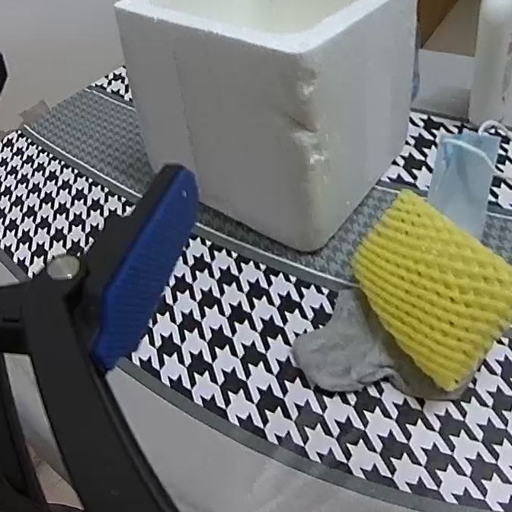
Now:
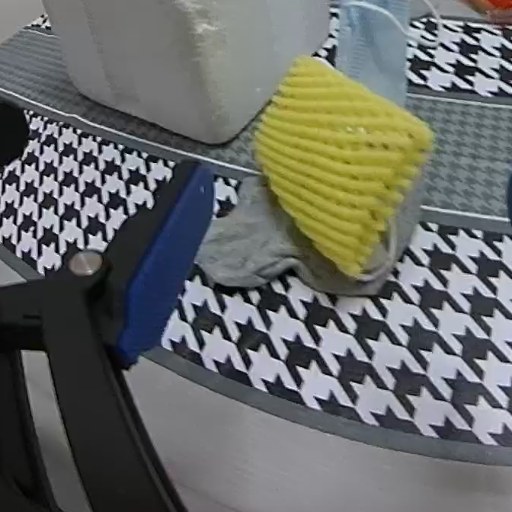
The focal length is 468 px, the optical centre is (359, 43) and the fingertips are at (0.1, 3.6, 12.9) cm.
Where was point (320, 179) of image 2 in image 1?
[427, 311]
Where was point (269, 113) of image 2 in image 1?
[372, 241]
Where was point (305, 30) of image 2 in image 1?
[390, 144]
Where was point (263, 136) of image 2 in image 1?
[366, 261]
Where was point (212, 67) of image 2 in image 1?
[317, 190]
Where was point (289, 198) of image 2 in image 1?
[393, 321]
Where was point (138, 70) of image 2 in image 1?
[236, 180]
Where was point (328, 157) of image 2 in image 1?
[436, 294]
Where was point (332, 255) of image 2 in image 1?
[432, 373]
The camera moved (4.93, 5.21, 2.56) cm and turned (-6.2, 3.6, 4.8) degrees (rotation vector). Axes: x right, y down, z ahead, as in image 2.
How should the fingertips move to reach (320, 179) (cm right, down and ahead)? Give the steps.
Same point in image 1: (427, 311)
Lens distortion: too large to triangulate
Depth ≈ 20.3 cm
Right of the camera ≈ -1.8 cm
Down from the camera ≈ 6.1 cm
Offset = (right, down, depth) − fingertips = (-1.8, 6.1, 20.3) − (0.1, 3.6, 12.9) = (-1.9, 2.5, 7.4) cm
If I closed now, would that point be between the fingertips? no
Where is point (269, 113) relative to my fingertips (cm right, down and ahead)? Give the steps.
Same point in image 1: (372, 241)
Lens distortion: significant, but it mostly cancels in the depth
Without the rotation = (372, 241) rotated by (6.2, -3.6, -4.8) degrees = (356, 183)
Parallax in x = 356 − 269 = 87 px
Pixels from centre = 356 − 359 = -3 px
Depth = (focal length × move right − pixels from centre × move ahead) ÷ parallax = (468 × 4.93 − (-3) × 2.56) ÷ 87 = (2307.24 − (-7.68)) ÷ 87 = 2314.92 ÷ 87 = 26.6 cm
Right of the camera ≈ -5.3 cm
Down from the camera ≈ 4.1 cm
Offset = (right, down, depth) − fingertips = (-5.3, 4.1, 26.6) − (0.1, 3.6, 12.9) = (-5.4, 0.5, 13.7) cm
If I closed now, would that point be between the fingertips? no
